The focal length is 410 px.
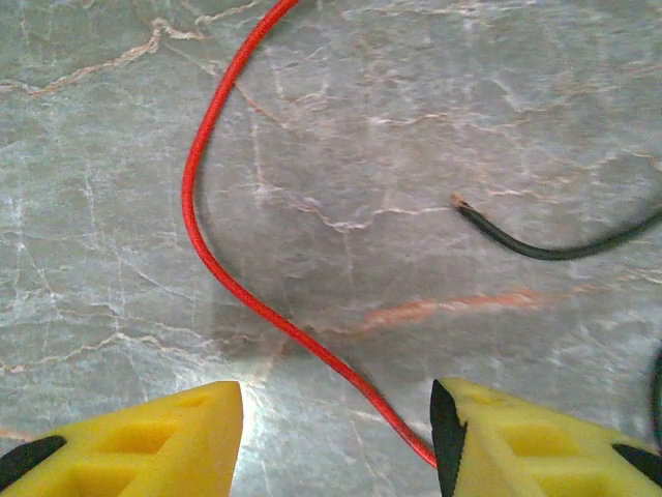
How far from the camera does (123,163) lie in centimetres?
11.8

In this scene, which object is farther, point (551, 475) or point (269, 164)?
point (269, 164)

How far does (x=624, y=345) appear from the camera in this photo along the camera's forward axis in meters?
0.12

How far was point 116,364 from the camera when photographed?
12.4cm

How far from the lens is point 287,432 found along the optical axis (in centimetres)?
12.7

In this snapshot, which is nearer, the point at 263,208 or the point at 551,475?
the point at 551,475

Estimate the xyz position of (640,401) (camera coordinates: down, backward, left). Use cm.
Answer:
(4.8, -12.7, -9.9)

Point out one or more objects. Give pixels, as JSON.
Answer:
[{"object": "loose red cable", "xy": [189, 197]}]

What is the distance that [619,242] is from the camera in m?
0.12

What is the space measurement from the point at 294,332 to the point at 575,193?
0.09 metres

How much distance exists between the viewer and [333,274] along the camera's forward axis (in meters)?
0.12

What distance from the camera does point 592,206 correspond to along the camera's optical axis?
0.12 meters

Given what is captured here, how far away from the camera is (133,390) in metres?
0.12

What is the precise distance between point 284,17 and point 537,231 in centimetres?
9.6

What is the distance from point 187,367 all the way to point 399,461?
73mm

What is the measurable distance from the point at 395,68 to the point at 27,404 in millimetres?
151

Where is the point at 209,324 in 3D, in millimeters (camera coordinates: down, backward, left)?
(23, -123, 35)
